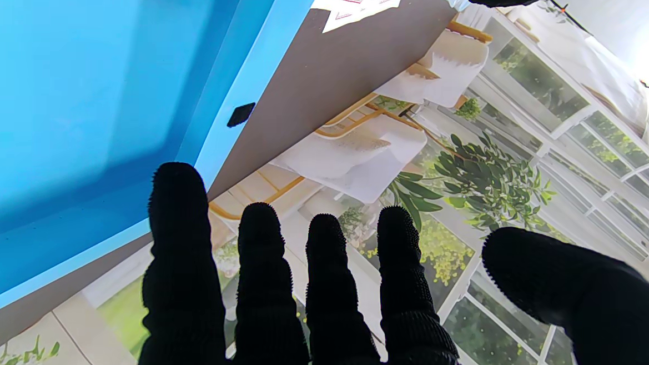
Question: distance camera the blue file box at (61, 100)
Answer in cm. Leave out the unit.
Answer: 19.1

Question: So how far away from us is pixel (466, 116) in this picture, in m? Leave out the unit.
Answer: 0.839

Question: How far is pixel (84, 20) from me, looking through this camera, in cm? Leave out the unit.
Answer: 16.5

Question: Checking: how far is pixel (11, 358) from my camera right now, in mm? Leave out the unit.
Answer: 380

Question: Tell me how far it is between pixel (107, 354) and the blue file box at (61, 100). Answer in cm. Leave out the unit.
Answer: 38.2

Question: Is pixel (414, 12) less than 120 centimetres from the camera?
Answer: Yes.

